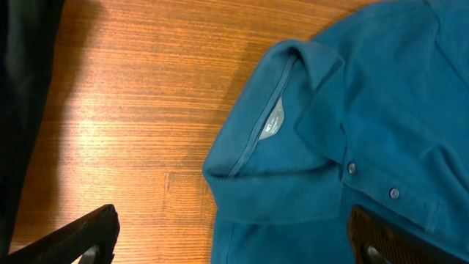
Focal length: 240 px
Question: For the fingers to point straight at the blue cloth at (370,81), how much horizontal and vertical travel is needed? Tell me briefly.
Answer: Just 14.7 cm right and 0.9 cm up.

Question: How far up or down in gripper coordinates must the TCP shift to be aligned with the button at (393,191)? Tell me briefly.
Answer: The gripper should go 9.3 cm down.

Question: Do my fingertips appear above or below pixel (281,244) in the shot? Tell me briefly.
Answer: The fingertips appear above pixel (281,244) in the shot.

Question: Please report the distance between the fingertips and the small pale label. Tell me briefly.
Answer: I estimate 15.0 cm.

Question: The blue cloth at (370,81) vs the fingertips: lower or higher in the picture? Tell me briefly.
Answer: In the picture, the blue cloth at (370,81) appears higher than the fingertips.

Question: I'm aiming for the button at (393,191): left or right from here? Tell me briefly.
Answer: My answer: right.

